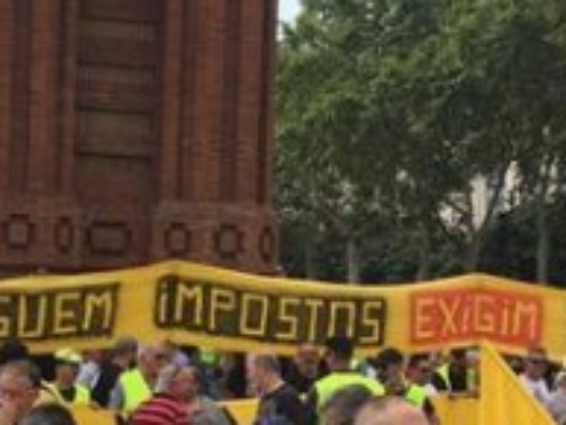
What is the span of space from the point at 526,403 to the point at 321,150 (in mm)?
51605

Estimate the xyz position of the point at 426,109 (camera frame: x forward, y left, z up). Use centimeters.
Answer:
(5224, -508, 361)

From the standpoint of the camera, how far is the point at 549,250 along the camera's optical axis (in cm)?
6859

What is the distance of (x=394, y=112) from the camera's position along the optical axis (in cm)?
5342

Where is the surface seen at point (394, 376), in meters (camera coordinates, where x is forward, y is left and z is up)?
(11.82, -0.90, -1.33)

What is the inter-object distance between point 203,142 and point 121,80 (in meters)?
1.42

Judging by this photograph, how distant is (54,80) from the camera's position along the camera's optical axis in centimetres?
1860

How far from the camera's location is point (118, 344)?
12549 mm

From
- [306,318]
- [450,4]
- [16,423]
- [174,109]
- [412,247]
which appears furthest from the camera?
[412,247]

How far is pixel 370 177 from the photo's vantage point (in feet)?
183

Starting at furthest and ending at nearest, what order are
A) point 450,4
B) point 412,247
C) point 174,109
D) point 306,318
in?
point 412,247 → point 450,4 → point 174,109 → point 306,318

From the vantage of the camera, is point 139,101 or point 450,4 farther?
point 450,4

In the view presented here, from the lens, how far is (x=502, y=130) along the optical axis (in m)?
52.4

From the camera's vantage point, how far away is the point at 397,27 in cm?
5742

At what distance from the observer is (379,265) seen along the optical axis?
79.7 meters

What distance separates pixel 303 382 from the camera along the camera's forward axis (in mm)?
13278

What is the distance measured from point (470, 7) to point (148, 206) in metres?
33.0

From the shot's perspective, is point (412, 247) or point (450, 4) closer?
point (450, 4)

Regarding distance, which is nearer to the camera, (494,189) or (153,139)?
(153,139)

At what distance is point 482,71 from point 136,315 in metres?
40.2

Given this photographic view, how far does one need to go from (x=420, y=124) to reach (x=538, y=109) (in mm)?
4119

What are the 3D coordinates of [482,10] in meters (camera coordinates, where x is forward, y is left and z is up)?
(49.43, -6.64, 6.71)

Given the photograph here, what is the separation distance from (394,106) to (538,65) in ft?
18.8
